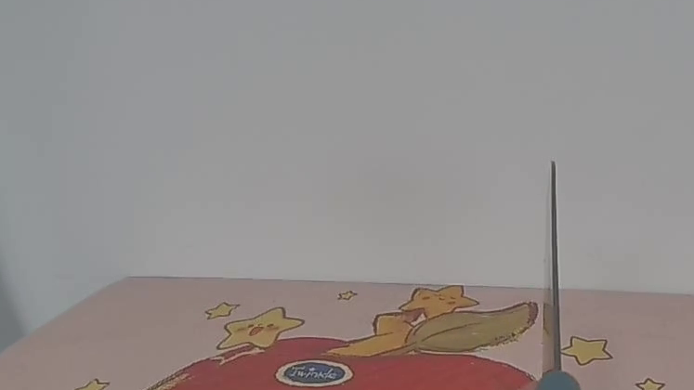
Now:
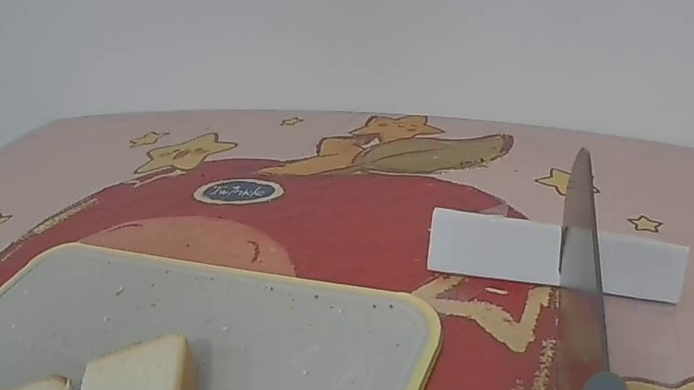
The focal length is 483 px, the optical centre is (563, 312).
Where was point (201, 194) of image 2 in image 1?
[282, 375]
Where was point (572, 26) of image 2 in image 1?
[579, 204]
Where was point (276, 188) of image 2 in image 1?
[345, 371]
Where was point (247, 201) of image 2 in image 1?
[323, 383]
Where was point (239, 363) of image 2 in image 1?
out of view
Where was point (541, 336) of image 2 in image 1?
out of view
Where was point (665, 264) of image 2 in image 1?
out of view
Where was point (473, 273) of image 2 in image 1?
out of view
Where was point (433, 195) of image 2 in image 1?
[476, 374]
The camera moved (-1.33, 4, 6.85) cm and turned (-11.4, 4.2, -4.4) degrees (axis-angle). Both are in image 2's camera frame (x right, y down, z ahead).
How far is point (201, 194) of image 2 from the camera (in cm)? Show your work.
Same point in image 1: (282, 375)
Lens distortion: too large to triangulate
Depth by eye ≈ 26.1 cm
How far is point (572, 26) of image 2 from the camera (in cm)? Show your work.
Same point in image 1: (579, 204)
Lens distortion: too large to triangulate
Depth by eye ≈ 34.8 cm
